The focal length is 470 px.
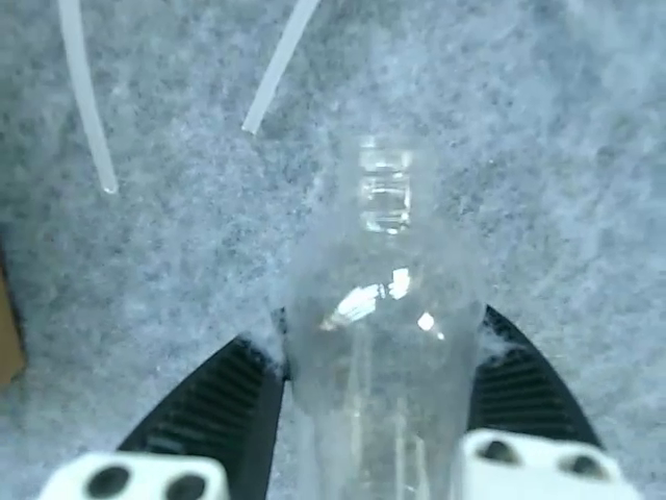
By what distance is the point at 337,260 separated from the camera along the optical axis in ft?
0.345

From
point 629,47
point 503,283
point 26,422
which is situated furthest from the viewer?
point 26,422

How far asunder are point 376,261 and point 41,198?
0.080 meters

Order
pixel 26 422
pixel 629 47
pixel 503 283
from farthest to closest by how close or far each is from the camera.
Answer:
pixel 26 422
pixel 503 283
pixel 629 47

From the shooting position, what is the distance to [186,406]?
0.091 metres

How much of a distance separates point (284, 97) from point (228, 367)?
5.9 centimetres

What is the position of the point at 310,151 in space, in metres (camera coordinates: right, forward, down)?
(-0.005, 0.103, -0.022)

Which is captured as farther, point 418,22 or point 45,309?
point 45,309

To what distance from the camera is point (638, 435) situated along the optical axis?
0.134 metres

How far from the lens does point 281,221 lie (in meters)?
0.111

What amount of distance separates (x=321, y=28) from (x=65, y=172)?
66mm

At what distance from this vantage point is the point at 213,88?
0.099 meters

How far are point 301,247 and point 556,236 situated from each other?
0.195 ft

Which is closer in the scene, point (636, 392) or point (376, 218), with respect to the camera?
point (376, 218)

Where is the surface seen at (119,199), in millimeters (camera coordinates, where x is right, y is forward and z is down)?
(-50, 110, -12)

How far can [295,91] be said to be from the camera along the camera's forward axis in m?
0.098

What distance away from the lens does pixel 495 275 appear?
0.114 meters

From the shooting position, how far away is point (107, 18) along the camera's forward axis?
0.094m

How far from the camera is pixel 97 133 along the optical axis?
104 mm

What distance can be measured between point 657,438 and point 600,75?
10.5cm

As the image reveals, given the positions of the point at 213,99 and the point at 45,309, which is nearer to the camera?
the point at 213,99

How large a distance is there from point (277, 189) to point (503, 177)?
1.99 inches

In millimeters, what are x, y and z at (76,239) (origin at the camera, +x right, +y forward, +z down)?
(-63, 115, -3)
